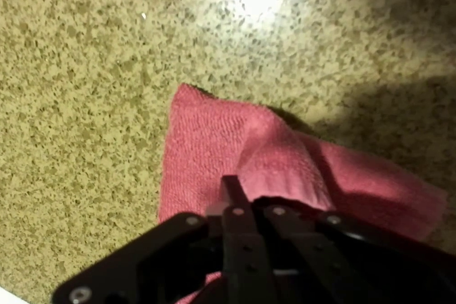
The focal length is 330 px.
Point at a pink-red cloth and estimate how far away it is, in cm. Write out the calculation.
Location: (230, 139)
Edge pixels: (164, 152), (411, 173)
Size in the image = √((411 − 164)² + (173 − 152)²) = 248 px
True size ≈ 13.9 cm
Distance = focal length × true size / size in the image = 330 × 13.9 / 248 = 18.5 cm
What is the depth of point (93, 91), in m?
0.238
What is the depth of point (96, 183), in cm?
26.3
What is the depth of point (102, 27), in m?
0.220
